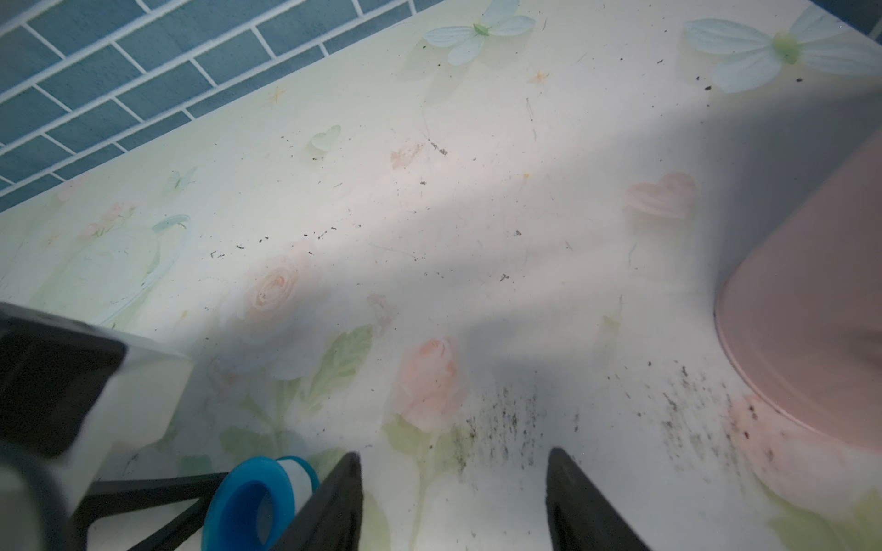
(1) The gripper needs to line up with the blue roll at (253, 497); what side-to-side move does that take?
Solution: Left 107 mm
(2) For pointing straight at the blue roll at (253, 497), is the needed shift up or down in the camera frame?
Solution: Down
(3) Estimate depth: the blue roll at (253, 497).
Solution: 171 mm
